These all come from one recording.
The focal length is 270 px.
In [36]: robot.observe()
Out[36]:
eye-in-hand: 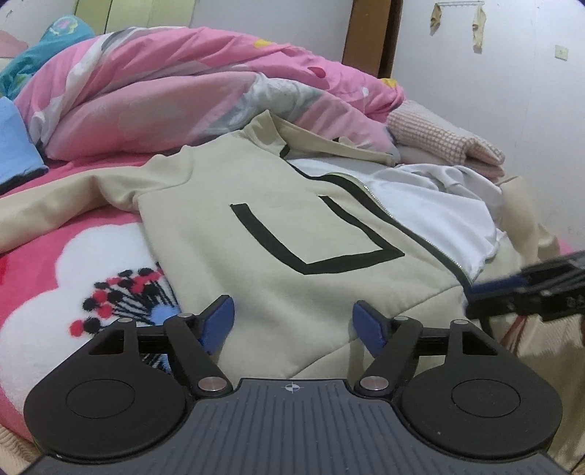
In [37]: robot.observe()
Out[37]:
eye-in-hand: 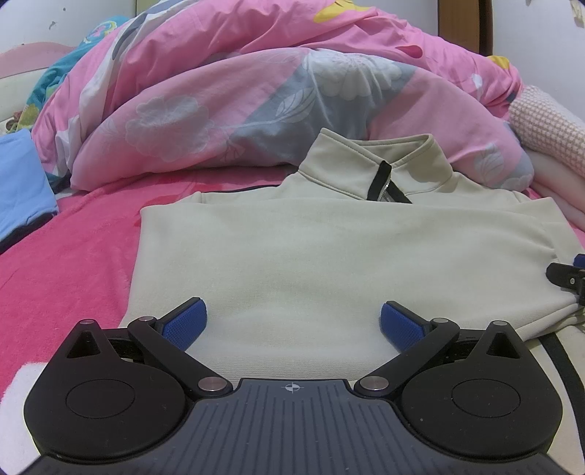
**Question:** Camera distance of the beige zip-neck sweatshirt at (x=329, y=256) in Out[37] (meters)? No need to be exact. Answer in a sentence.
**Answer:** The picture puts the beige zip-neck sweatshirt at (x=329, y=256) in Out[37] at a depth of 0.18 metres.

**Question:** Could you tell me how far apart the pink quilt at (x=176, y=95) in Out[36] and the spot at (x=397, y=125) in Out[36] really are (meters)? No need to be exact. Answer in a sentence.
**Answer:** The actual distance between the pink quilt at (x=176, y=95) in Out[36] and the spot at (x=397, y=125) in Out[36] is close to 0.56 metres.

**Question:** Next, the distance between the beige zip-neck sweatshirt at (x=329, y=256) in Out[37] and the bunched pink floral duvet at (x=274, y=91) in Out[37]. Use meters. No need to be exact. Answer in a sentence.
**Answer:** A straight line from the beige zip-neck sweatshirt at (x=329, y=256) in Out[37] to the bunched pink floral duvet at (x=274, y=91) in Out[37] would be 0.24 metres long.

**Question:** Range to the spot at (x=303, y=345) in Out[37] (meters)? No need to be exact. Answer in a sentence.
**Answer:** The z-distance from the camera to the spot at (x=303, y=345) in Out[37] is 0.13 metres.

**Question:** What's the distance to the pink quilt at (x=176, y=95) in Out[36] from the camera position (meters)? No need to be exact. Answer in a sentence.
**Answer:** Measured from the camera, the pink quilt at (x=176, y=95) in Out[36] is 0.38 metres away.

